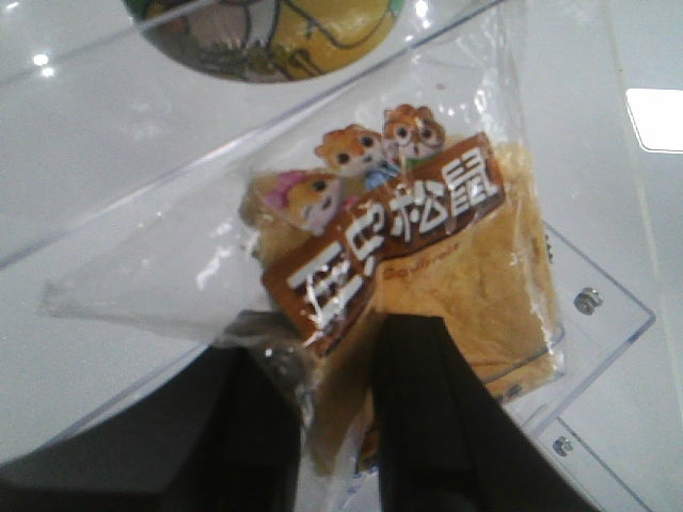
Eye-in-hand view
Between the spot at (123, 460) and the wrapped bread located at (470, 289), the greater distance from the camera belongs to the wrapped bread located at (470, 289).
Of the spot at (457, 353) and the spot at (210, 305), the lower depth value goes to the spot at (457, 353).
Between the spot at (179, 437) and the spot at (413, 233), the nearer to the camera turns out to be the spot at (179, 437).
The camera's distance to the spot at (380, 158) comes out to 0.112 m.
As the crow flies, the spot at (519, 450) to the wrapped bread located at (470, 289) is 0.053 m.
